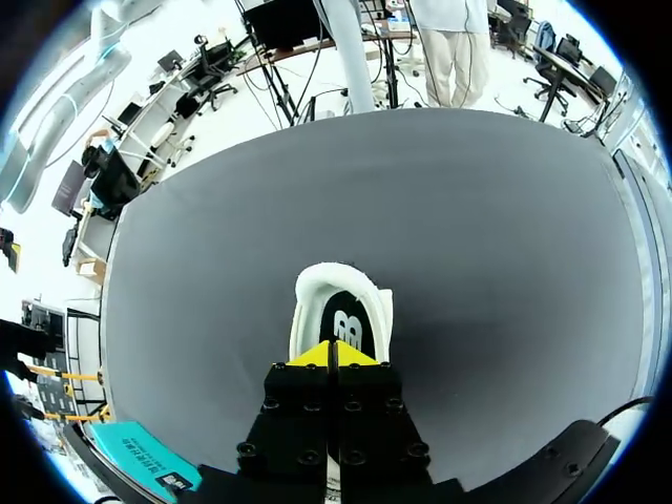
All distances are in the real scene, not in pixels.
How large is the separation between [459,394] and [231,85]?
3.82 meters

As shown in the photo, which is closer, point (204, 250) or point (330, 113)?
point (204, 250)

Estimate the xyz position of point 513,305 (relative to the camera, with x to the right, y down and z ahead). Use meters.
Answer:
(0.221, 0.058, 0.202)

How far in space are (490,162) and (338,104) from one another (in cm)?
165.8

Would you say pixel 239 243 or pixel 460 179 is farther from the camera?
pixel 239 243

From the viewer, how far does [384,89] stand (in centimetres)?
135.3

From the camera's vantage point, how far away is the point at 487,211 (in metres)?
0.24

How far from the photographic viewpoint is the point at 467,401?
183 millimetres

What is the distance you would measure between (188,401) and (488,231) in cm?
53.1

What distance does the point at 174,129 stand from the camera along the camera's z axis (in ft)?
7.80

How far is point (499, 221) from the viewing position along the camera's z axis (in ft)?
0.77

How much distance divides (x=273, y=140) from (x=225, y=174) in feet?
0.39

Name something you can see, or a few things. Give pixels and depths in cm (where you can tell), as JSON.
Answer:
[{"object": "shoebox", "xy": [137, 453]}, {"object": "bench", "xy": [473, 210], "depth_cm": 24.9}, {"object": "shoe", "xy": [340, 278], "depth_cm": 14.8}, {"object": "black insole", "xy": [340, 320], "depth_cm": 19.7}]

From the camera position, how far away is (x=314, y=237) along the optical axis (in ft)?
0.95

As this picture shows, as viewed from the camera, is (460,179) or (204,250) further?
(204,250)

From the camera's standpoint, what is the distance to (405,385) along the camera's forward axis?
8.25 inches

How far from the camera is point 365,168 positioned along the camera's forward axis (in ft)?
1.00

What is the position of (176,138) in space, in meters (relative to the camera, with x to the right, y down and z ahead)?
(-2.000, -1.519, 1.985)
